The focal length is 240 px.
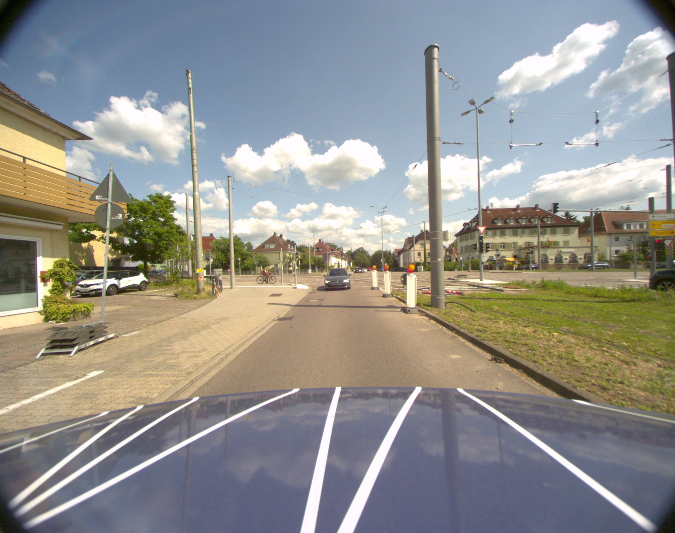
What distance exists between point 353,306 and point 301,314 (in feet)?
7.21

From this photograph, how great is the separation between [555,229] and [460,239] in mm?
20212

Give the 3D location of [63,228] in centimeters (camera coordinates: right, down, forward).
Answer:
(-911, -134, 784)

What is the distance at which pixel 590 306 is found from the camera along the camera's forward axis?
8545 millimetres

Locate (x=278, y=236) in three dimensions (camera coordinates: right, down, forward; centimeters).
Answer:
(-1742, -947, 6871)

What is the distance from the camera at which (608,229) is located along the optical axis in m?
55.5

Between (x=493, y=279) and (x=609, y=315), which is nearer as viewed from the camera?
(x=609, y=315)

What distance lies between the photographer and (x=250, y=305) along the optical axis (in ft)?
35.6

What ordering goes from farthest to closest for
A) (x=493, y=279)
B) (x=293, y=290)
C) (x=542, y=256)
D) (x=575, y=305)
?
(x=542, y=256)
(x=493, y=279)
(x=293, y=290)
(x=575, y=305)

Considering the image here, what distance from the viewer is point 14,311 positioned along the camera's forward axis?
22.2 feet

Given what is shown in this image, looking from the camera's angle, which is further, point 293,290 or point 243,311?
point 293,290

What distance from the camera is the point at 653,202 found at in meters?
17.9

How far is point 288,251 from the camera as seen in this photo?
62670 millimetres

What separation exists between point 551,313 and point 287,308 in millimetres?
9311

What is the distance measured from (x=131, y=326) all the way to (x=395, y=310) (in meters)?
8.48

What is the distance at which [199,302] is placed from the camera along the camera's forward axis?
12061 mm

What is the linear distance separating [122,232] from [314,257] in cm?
4707

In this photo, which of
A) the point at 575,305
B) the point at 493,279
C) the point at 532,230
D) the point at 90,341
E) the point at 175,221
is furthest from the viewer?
the point at 532,230

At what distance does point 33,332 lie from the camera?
668cm

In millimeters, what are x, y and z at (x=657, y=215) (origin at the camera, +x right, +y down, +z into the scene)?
(23806, -4017, 17733)

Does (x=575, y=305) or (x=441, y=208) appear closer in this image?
(x=441, y=208)

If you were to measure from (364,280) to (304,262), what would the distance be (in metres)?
39.8

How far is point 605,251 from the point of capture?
55.5 metres
